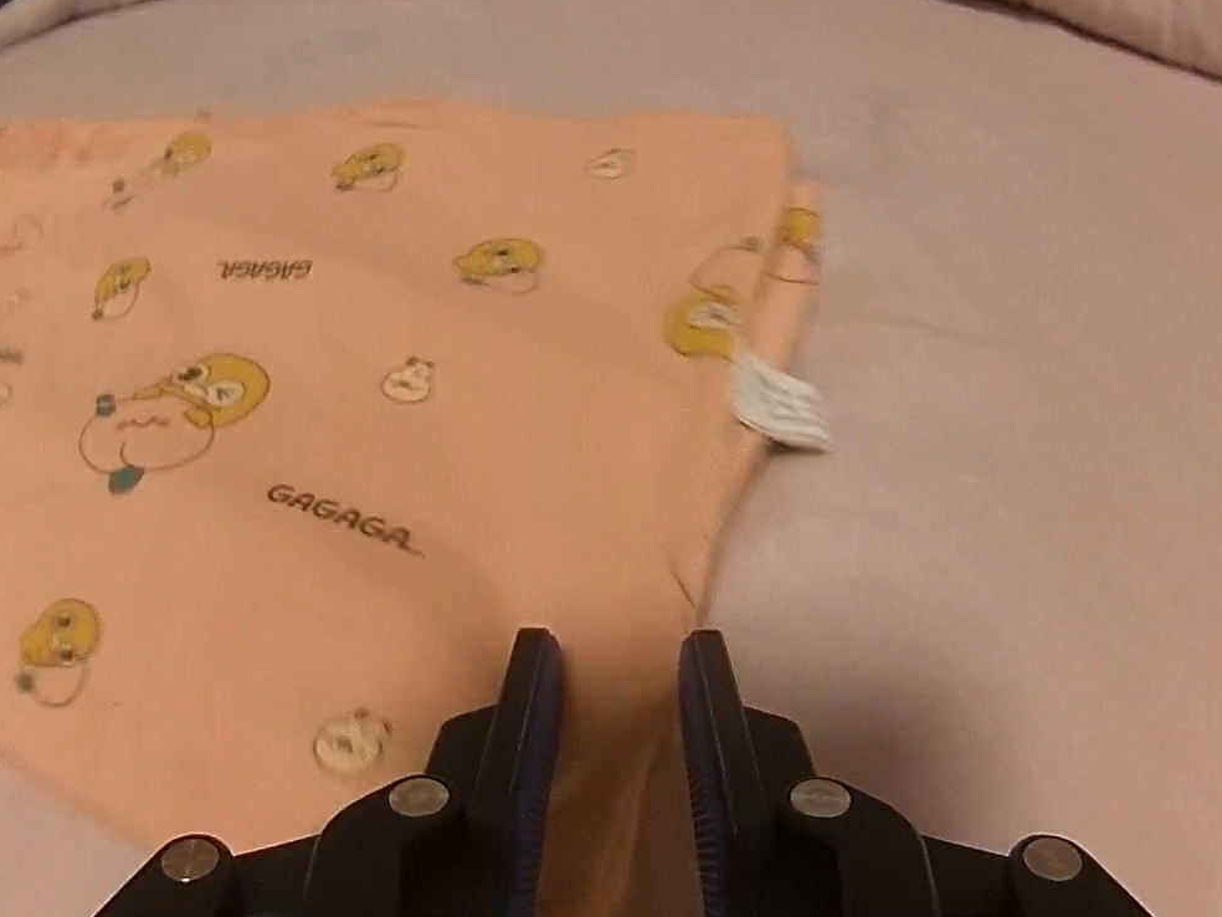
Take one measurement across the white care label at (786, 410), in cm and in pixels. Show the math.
Physical size ≈ 2.0 cm
Edge pixels: (734, 383), (827, 431)
Size in pixels = sqrt((827 - 734)^2 + (431 - 383)^2) = 105 px
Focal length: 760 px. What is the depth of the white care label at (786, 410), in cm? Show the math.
Depth = focal length * physical size / size in pixels = 760 * 2.0 / 105 = 14.5 cm
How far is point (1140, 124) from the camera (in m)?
0.23
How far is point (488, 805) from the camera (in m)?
0.07
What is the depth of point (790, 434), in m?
0.14
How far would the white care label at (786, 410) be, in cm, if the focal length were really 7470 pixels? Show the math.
Depth = focal length * physical size / size in pixels = 7470 * 2.0 / 105 = 142.3 cm
